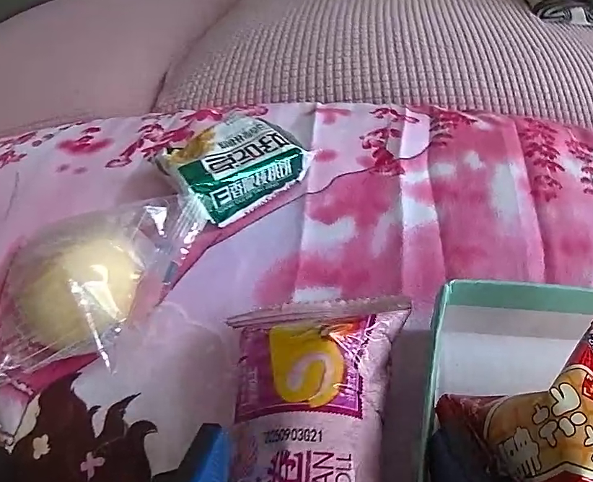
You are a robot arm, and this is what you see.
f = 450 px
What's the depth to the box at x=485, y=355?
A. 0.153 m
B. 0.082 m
A.
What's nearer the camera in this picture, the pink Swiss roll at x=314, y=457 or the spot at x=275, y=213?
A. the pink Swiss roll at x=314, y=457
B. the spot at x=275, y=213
A.
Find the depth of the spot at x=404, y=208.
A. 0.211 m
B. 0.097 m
A.
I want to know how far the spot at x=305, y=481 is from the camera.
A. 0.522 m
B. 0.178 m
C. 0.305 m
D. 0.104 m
D.
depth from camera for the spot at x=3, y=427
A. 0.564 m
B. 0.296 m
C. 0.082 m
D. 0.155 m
D.
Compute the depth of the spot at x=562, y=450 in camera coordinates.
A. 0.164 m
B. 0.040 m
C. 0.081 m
C.
